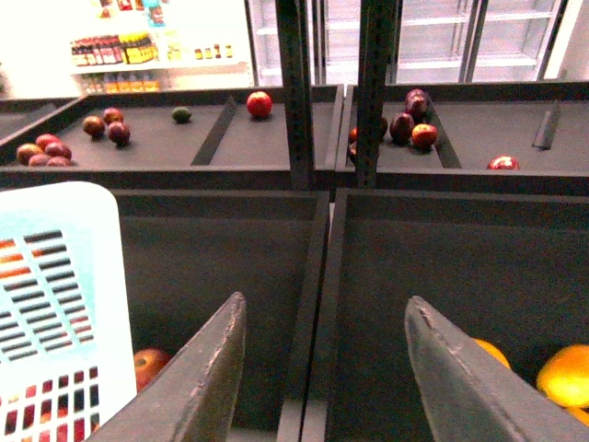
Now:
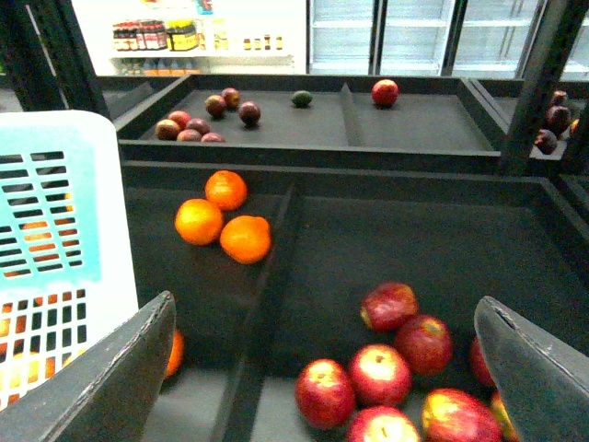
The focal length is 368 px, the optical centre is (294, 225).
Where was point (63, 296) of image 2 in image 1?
[75, 377]
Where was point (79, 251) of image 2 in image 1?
[89, 326]
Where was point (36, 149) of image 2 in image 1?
[30, 231]
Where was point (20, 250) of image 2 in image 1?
[24, 333]
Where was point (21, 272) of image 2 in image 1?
[27, 353]
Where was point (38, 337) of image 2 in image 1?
[47, 433]
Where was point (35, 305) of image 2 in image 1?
[44, 391]
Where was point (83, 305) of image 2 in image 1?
[95, 387]
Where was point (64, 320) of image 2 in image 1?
[76, 408]
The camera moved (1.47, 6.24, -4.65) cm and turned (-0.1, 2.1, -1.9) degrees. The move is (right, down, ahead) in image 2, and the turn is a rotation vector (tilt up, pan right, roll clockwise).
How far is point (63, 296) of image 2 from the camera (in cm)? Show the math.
Match in image 1: (75, 377)
Lens distortion: small
Without the rotation = (75, 377) rotated by (0.1, -2.1, 1.9) degrees = (51, 372)
Disparity in y = 372 − 296 = 76 px
Pixels from centre = 372 − 225 = 147 px
Depth = (focal length × move down − pixels from centre × move ahead) / disparity = (368 × 6.24 − 147 × (-4.65)) / 76 = (2296.32 − (-683.55)) / 76 = 2979.87 / 76 = 39.2 cm
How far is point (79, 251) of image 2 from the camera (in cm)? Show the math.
Match in image 1: (89, 326)
Lens distortion: small
Without the rotation = (89, 326) rotated by (0.1, -2.1, 1.9) degrees = (68, 320)
Disparity in y = 320 − 251 = 69 px
Pixels from centre = 320 − 225 = 95 px
Depth = (focal length × move down − pixels from centre × move ahead) / disparity = (368 × 6.24 − 95 × (-4.65)) / 69 = (2296.32 − (-441.75)) / 69 = 2738.07 / 69 = 39.7 cm
